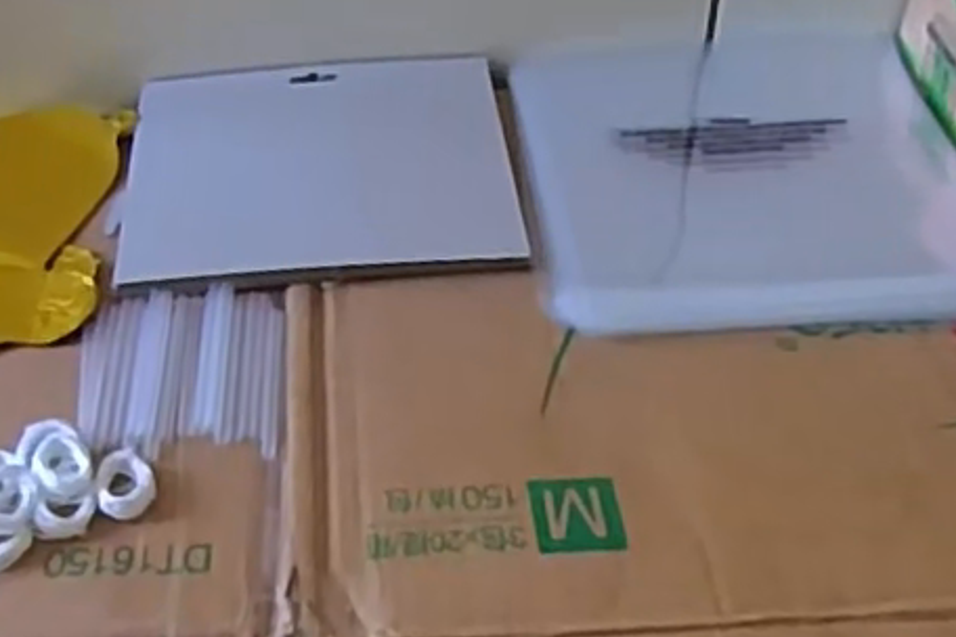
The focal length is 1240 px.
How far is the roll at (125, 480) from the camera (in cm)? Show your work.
Edges: (125, 447), (125, 523)
Actual size ≈ 3.0 cm
Apparent size = 523 - 447 = 76 px
Depth = focal length × actual size / apparent size = 1240 × 3.0 / 76 = 48.9 cm
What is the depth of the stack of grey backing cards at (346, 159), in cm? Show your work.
Edges: (119, 207), (516, 177)
Actual size ≈ 19.9 cm
Apparent size = √((516 - 119)² + (207 - 177)²) = 398 px
Depth = focal length × actual size / apparent size = 1240 × 19.9 / 398 = 62.0 cm
